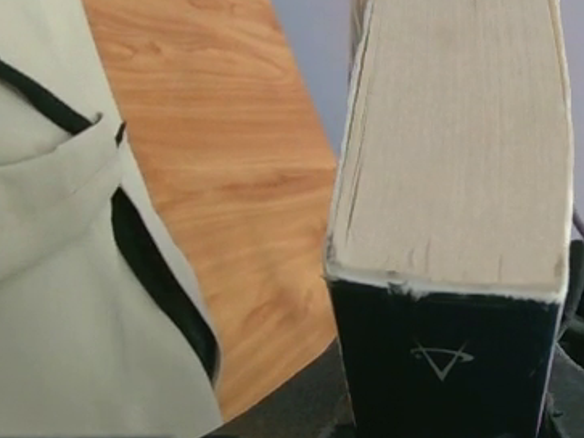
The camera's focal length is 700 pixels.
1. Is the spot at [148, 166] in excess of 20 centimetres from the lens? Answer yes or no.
yes
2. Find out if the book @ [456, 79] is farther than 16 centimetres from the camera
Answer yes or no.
no
